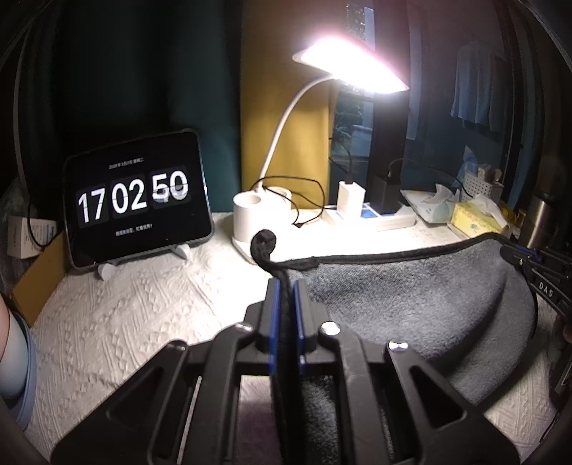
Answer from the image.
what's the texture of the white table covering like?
quilted, wrinkly
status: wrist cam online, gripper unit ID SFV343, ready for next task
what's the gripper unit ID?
The gripper unit ID is SFV343.
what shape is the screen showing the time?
It's a rectangle with rounded corners.
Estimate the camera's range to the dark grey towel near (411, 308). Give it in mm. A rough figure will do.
128 mm.
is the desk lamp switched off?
No, the lamp is on and glowing brightly.
